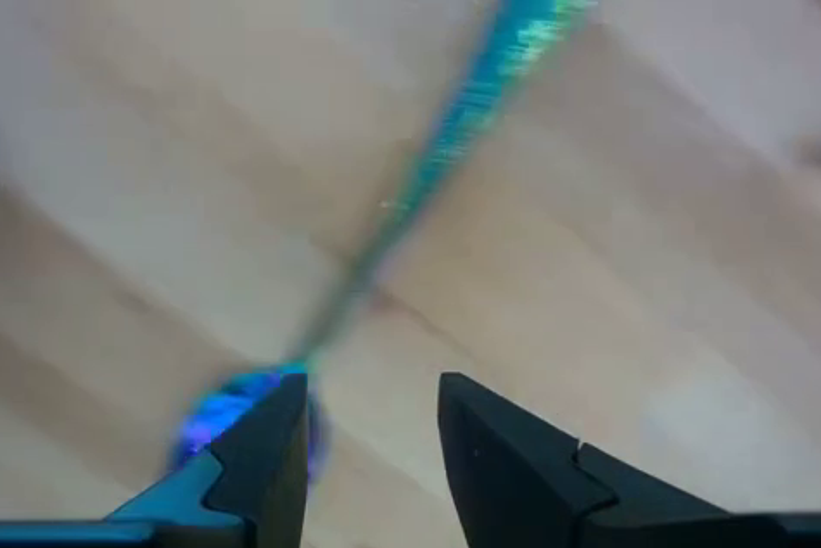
Q: Tell me the along-axis distance from the gripper's tips to the teal handle at 474,94. Round it. Say it as you would aloud.
A: Six centimetres
Q: Tell me the horizontal and vertical moves to align the end effector with the teal handle at 474,94. Round it. Say it as you would aloud.
A: Three centimetres right, then six centimetres up
